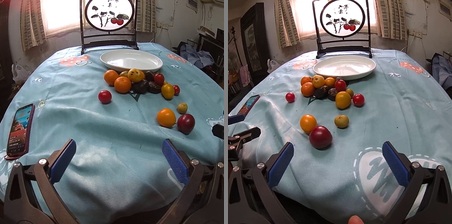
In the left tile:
Of the blue tablecloth at 101,138 and the white oval plate at 131,59, the one sitting further away is the white oval plate.
A grasp on the lone red tomato at 105,96 requires a jaw opening of about 3.4 centimeters.
